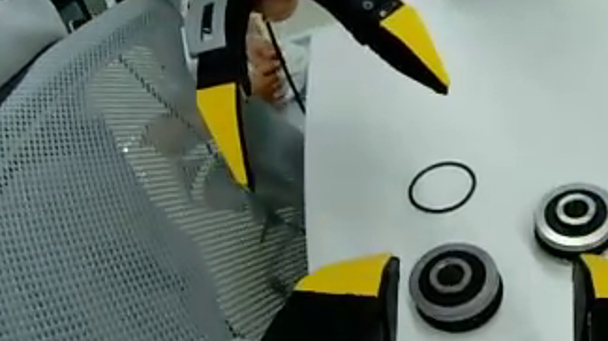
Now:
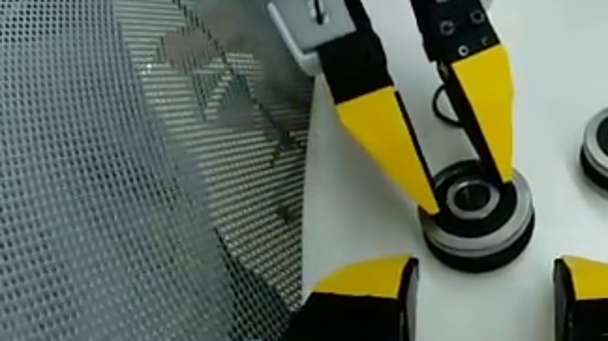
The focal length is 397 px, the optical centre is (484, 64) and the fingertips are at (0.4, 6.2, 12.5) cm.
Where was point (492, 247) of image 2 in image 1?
[470, 312]
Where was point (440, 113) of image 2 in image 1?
[416, 202]
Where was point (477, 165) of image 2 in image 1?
[451, 248]
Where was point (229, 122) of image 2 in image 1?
[217, 204]
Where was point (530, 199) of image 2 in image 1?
[496, 271]
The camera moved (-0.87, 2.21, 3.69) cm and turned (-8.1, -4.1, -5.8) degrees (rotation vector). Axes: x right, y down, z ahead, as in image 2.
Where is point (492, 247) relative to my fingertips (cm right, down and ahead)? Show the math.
Same point in image 1: (470, 312)
Lens distortion: too large to triangulate
Depth by eye ~ 12.3 cm
Right of the camera ~ 0.3 cm
Down from the camera ~ 6.1 cm
Offset = (right, down, depth) - fingertips = (0.3, 6.1, 12.3) - (0.4, 6.2, 12.5) = (-0.1, -0.1, -0.2) cm
Between the fingers? yes
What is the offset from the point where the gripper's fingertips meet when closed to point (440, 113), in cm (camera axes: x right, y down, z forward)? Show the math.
Same point in image 1: (416, 202)
Lens distortion: too large to triangulate
Depth by eye ~ 20.3 cm
Right of the camera = (x - centre x) * depth / focal length = (440 - 484) * 20.3 / 397 = -2.2 cm
Down from the camera = (y - centre y) * depth / focal length = (113 - 64) * 20.3 / 397 = 2.5 cm
Offset = (right, down, depth) - fingertips = (-2.2, 2.5, 20.3) - (0.4, 6.2, 12.5) = (-2.6, -3.7, 7.8) cm
Between the fingers? no
